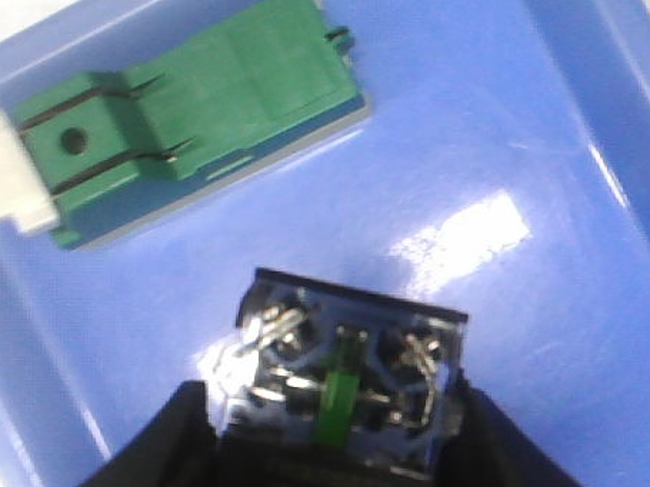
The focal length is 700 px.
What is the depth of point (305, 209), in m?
0.258
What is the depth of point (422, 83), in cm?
25.6
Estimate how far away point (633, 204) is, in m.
0.248
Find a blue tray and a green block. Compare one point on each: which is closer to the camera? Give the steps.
Blue tray: at (535, 180), depth ≈ 25.2 cm
Green block: at (195, 116), depth ≈ 22.7 cm
Compare the depths: 22.7 < 25.2
Closer: green block
